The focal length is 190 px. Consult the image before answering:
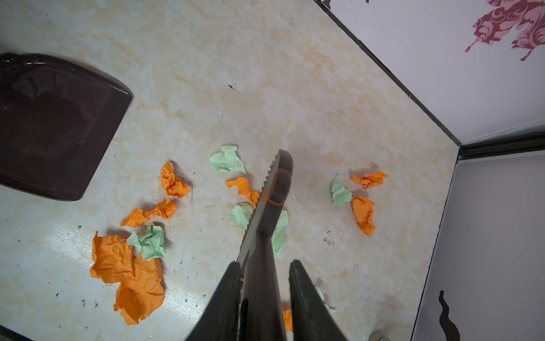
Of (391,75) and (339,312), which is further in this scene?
(391,75)

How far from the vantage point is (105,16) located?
0.300 meters

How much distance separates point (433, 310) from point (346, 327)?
261mm

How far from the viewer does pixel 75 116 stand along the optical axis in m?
0.268

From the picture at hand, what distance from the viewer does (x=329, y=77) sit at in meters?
0.421

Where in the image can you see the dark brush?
[277,189]

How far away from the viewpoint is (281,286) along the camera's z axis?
32.6 centimetres

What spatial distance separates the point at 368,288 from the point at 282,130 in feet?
1.104

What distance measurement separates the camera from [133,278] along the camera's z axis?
10.32 inches

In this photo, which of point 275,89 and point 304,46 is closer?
point 275,89

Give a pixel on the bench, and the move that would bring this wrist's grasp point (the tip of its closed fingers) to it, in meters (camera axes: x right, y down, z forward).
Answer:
(236, 59), offset (-0.052, -0.230, 0.263)

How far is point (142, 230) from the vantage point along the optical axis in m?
0.277

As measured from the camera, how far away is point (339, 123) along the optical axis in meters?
0.412

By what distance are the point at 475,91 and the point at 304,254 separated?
548mm

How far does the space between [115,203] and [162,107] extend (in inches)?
5.87

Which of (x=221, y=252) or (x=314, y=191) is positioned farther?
(x=314, y=191)

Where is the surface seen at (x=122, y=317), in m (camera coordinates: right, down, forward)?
(-0.177, 0.181, 0.239)

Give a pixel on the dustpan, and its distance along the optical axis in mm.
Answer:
(53, 126), 258 mm

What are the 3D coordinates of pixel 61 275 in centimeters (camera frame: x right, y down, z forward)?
(-25.9, 13.6, 24.4)

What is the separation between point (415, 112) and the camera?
492 mm

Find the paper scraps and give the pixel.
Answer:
(130, 266)
